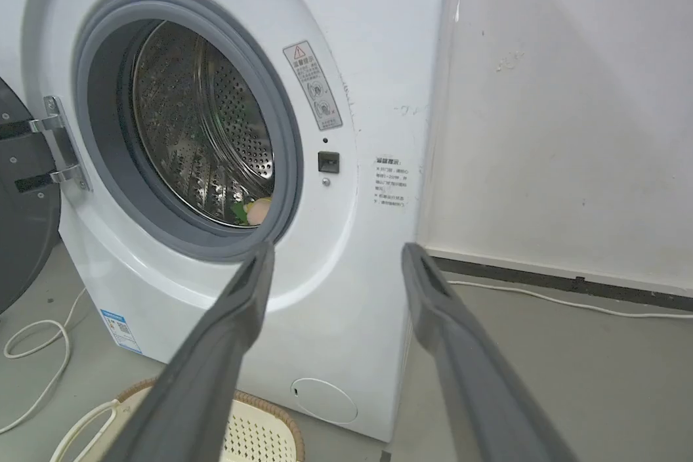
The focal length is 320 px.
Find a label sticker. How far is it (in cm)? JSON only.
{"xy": [299, 51], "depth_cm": 29.4}
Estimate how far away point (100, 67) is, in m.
0.403
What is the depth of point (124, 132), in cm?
49.6
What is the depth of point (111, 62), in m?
0.410
